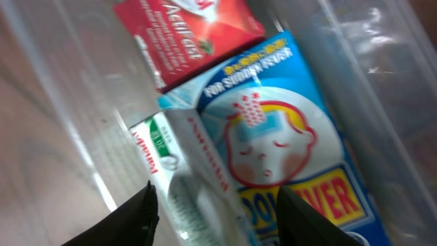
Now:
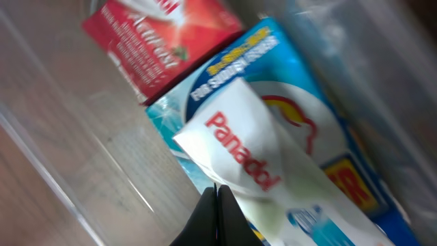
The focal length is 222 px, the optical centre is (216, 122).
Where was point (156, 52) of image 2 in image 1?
[183, 42]
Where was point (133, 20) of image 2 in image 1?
[167, 9]
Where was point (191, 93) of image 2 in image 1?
[204, 89]
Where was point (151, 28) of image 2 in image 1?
[183, 20]
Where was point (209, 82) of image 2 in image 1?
[223, 81]
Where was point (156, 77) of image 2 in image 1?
[179, 66]
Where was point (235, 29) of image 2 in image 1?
[259, 34]
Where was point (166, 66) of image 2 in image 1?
[190, 57]
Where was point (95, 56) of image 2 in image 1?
[115, 41]
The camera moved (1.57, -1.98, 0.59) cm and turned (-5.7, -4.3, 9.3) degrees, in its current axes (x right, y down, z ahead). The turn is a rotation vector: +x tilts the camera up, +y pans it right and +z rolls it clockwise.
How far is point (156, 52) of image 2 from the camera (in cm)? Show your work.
In image 1: (183, 42)
Lens distortion: small
Corrected for the turn = (183, 42) rotated by (5.7, 4.3, -9.3) degrees = (184, 22)
Parallax in y = 22 - 52 = -30 px
Pixels from centre = 22 - 122 = -100 px
Depth = (focal length × move down - pixels from centre × move ahead) / parallax = (222 × (-1.98) - (-100) × 0.59) / (-30) = (-439.56 - (-59)) / (-30) = -380.56 / (-30) = 12.7 cm
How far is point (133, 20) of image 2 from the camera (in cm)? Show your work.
In image 1: (167, 9)
Lens distortion: small
Corrected for the turn = (167, 9) rotated by (5.7, 4.3, -9.3) degrees = (162, -9)
Parallax in x = 162 - 133 = 29 px
Pixels from centre = 162 - 216 = -54 px
Depth = (focal length × move right - pixels from centre × move ahead) / parallax = (222 × 1.57 - (-54) × 0.59) / 29 = (348.54 - (-31.86)) / 29 = 380.4 / 29 = 13.1 cm
